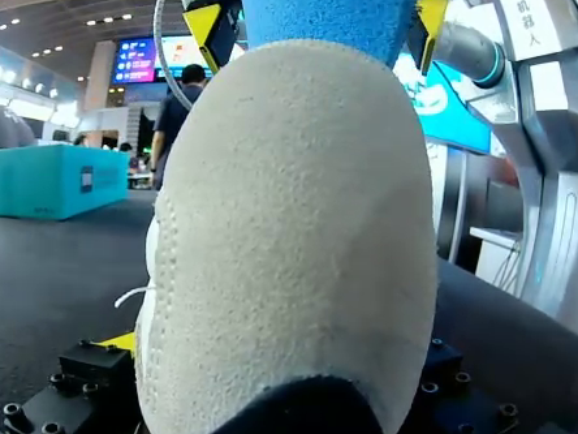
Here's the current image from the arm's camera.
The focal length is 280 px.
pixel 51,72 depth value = 3.991 meters
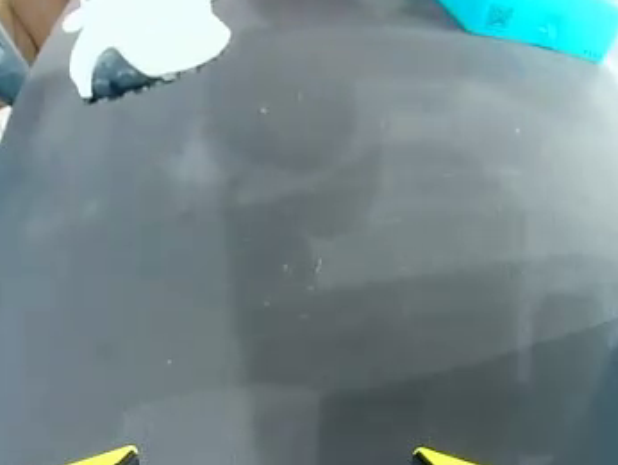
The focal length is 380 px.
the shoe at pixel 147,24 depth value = 0.186 meters
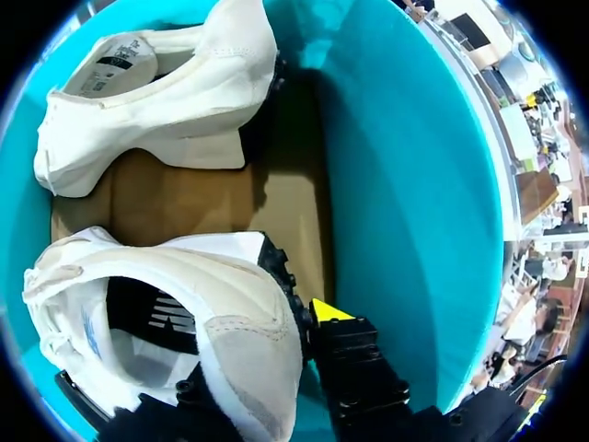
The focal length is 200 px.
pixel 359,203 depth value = 0.122 meters
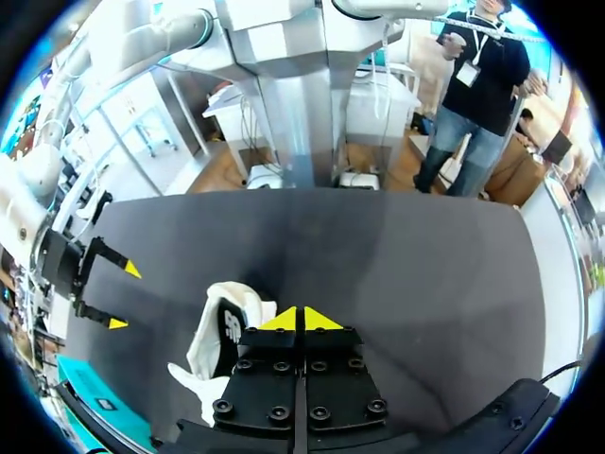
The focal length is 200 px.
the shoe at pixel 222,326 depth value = 0.259 meters
